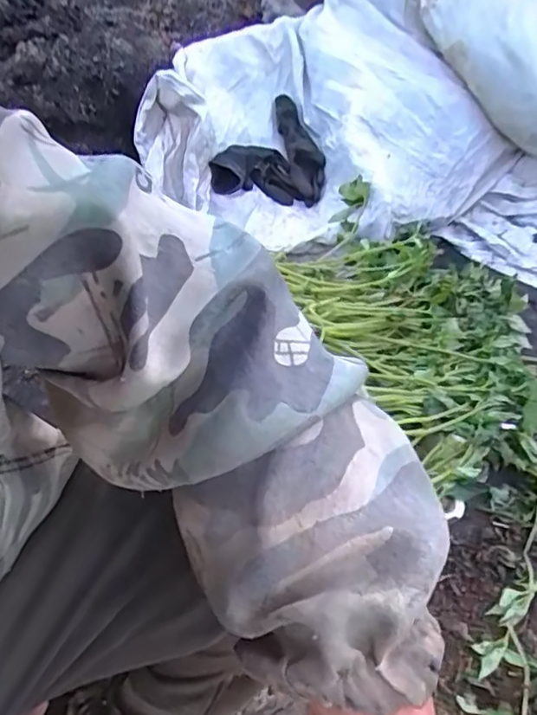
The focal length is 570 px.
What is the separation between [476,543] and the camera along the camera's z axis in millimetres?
701

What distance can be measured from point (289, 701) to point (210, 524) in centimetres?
37.3

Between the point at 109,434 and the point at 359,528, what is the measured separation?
13.0 cm

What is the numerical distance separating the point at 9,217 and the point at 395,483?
193 millimetres

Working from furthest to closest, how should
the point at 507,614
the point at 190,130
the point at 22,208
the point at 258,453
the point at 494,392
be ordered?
the point at 190,130
the point at 494,392
the point at 507,614
the point at 258,453
the point at 22,208

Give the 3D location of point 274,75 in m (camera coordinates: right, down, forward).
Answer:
(0.013, -0.564, 1.147)

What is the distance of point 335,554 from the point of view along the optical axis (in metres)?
0.23

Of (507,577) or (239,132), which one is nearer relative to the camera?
(507,577)

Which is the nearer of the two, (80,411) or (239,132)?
(80,411)

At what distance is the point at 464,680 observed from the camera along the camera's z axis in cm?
59.6

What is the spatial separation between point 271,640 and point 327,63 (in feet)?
3.55

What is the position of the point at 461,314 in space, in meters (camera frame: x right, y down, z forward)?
(0.280, -0.062, 0.833)

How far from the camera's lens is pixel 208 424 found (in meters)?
0.25

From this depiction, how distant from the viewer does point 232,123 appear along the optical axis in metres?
1.12

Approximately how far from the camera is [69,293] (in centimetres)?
21.6

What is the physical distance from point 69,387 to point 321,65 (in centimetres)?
103.1

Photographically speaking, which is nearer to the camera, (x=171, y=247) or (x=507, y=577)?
(x=171, y=247)

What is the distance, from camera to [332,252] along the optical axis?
98.6cm

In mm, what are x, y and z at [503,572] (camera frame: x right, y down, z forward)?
(278, 255, 679)

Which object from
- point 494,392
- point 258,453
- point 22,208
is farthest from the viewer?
point 494,392

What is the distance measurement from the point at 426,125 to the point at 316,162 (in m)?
0.21

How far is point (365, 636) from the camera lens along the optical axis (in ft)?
0.74

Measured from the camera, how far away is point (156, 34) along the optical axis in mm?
1252
